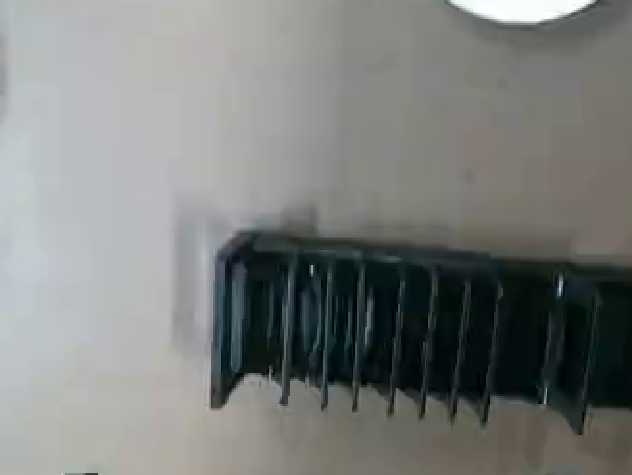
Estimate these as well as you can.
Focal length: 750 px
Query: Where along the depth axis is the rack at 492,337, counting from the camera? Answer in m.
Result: 0.551 m
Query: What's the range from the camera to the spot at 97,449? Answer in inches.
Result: 26.2 in
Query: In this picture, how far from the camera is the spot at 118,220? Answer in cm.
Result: 61.7 cm
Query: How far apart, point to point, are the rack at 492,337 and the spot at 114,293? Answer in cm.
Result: 31.1 cm
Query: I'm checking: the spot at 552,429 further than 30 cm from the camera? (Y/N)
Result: Y
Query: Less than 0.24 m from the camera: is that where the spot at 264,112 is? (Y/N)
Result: N
